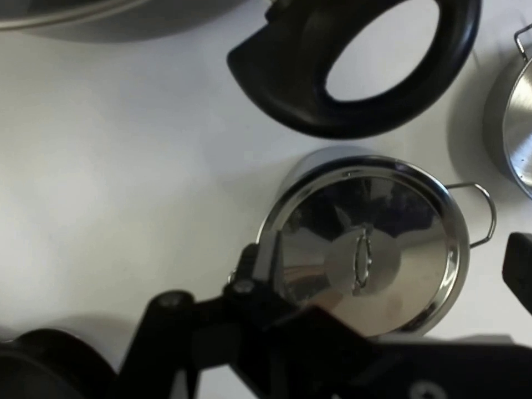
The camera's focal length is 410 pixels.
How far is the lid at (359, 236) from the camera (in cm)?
19.2
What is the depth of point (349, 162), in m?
0.178
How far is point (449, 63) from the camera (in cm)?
12.3
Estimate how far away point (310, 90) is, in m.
0.126
